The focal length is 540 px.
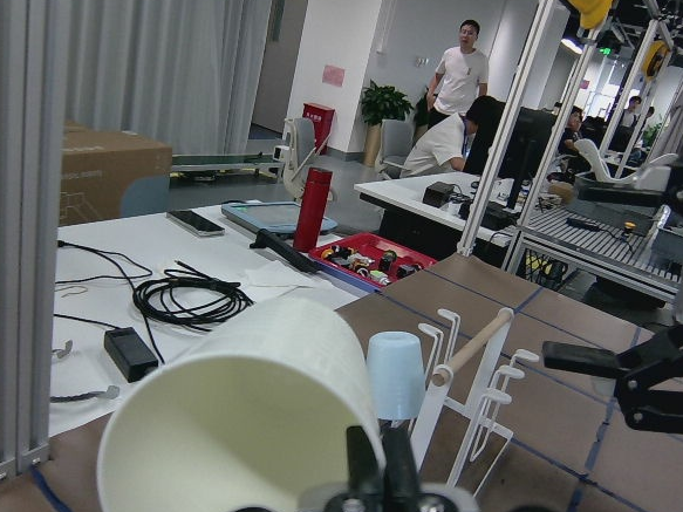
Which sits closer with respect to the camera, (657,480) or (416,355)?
(416,355)

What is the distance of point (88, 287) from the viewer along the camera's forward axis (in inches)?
40.58

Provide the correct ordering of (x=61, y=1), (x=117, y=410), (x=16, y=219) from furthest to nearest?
1. (x=16, y=219)
2. (x=61, y=1)
3. (x=117, y=410)

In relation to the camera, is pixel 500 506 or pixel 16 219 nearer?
pixel 16 219

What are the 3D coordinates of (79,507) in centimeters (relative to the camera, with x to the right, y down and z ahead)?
(-24.4, 23.4, 50.1)

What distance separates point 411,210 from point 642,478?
1529mm

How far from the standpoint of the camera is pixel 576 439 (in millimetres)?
793

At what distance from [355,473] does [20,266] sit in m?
0.410

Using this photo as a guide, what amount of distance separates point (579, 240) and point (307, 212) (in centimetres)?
108.0

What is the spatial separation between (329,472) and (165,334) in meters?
0.817

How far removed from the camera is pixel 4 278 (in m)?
0.432

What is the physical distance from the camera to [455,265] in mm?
1398

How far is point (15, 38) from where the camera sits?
1.232 ft

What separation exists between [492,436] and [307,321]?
657mm

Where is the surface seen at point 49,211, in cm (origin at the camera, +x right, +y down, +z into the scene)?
(-23.7, -3.6, 44.4)

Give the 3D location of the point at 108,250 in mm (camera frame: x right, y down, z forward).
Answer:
(-513, -13, 1199)

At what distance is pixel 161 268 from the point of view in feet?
3.833

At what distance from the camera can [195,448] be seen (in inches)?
7.07

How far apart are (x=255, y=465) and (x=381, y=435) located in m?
0.062

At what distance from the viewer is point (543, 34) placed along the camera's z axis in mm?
1274

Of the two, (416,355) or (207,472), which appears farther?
(416,355)

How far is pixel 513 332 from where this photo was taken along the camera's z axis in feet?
3.608

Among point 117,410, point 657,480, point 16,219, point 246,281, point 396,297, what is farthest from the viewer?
point 246,281
